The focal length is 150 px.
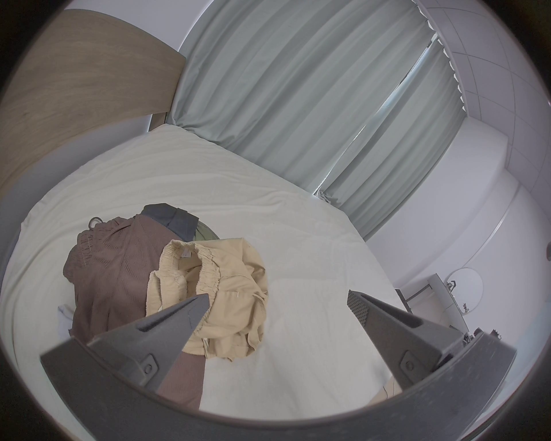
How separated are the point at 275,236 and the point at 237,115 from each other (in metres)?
0.90

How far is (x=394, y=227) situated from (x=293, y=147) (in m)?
1.85

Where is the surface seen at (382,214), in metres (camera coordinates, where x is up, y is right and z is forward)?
(0.095, 1.492, 1.814)

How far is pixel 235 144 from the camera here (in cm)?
105.6

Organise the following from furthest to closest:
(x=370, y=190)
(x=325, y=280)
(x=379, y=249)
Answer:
(x=379, y=249) → (x=370, y=190) → (x=325, y=280)

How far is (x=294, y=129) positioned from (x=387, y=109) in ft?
3.02

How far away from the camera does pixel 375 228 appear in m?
1.99

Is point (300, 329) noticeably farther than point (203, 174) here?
No

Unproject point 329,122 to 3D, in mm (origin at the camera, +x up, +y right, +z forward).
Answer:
(791, 437, 1025)

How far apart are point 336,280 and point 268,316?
0.40 meters

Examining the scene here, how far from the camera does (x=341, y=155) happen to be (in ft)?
4.05

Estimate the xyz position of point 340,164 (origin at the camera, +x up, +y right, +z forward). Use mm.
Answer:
(540, 617, 1299)

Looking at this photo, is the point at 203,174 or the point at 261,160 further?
the point at 261,160

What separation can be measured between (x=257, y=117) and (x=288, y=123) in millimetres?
241

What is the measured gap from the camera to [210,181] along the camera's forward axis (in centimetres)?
60.4

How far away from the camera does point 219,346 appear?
19.1 centimetres

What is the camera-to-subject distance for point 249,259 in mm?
332

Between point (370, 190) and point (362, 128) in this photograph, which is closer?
point (362, 128)

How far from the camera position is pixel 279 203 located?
0.84 metres

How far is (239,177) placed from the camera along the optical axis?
79.7 centimetres

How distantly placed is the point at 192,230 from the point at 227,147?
0.94 metres

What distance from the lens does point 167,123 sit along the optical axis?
78.5cm

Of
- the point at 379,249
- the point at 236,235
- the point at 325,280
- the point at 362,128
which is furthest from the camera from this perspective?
the point at 379,249
